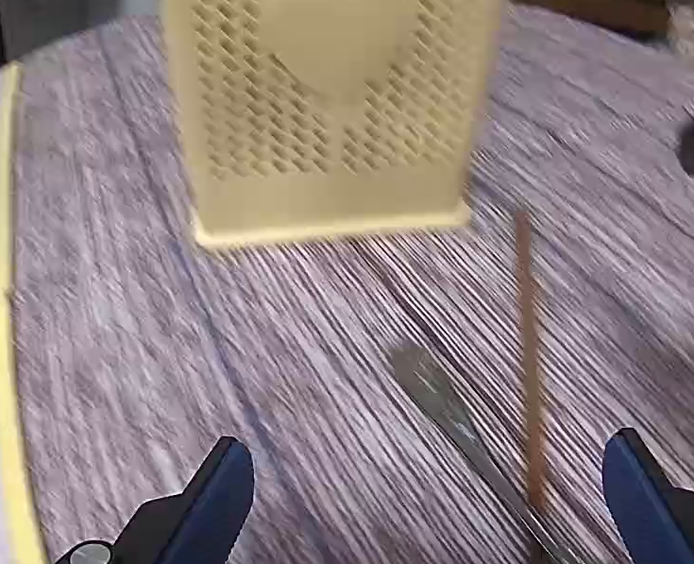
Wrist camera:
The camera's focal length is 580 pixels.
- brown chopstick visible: Yes.
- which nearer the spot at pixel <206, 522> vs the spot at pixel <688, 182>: The spot at pixel <206, 522>.
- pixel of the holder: <336, 59>
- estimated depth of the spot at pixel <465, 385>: 20.6 centimetres.
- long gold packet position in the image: Long gold packet not found.
